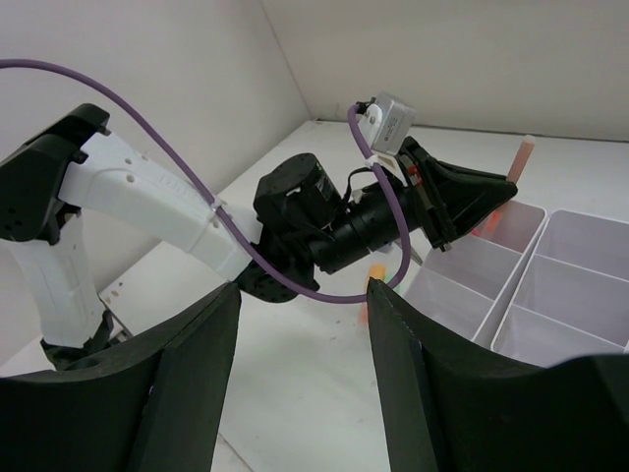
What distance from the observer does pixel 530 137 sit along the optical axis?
363 millimetres

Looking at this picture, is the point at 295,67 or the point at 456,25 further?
the point at 295,67

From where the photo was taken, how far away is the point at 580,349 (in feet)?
1.123

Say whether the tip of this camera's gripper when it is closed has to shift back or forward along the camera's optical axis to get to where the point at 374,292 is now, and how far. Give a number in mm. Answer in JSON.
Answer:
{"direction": "back", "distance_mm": 21}

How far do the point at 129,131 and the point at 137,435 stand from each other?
870 mm

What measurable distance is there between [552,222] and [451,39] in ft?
1.551

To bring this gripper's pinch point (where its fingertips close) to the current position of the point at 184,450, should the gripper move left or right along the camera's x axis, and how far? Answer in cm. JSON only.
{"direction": "left", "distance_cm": 2.5}

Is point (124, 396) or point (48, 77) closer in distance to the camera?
point (124, 396)

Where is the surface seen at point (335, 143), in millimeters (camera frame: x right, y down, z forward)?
(46, -232, 942)

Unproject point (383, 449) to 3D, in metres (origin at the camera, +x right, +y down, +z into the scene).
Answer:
(0.071, 0.222, 0.405)

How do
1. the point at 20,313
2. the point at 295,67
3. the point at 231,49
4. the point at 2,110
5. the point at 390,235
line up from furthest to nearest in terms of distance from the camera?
1. the point at 295,67
2. the point at 231,49
3. the point at 20,313
4. the point at 2,110
5. the point at 390,235

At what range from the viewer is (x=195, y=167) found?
3.077 ft

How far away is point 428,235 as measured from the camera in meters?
0.368

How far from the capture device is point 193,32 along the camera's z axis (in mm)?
858

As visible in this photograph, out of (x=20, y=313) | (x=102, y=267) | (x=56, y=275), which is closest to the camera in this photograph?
(x=56, y=275)

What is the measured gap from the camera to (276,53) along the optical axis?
3.364 ft

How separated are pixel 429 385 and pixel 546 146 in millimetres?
728

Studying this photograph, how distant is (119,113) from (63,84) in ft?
0.348

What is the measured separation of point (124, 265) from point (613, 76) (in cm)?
97.6

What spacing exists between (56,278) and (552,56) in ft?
2.509

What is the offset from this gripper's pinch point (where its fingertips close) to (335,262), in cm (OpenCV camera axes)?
(2.4, 0.4, 23.5)

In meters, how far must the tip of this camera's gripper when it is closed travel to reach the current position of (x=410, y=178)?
0.221

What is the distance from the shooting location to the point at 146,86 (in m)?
0.817

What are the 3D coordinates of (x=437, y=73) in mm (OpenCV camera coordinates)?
(242, -330, 771)

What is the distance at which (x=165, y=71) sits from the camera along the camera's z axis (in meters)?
0.836

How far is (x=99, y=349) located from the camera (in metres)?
0.527

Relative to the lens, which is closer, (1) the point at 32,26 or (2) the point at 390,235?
(2) the point at 390,235
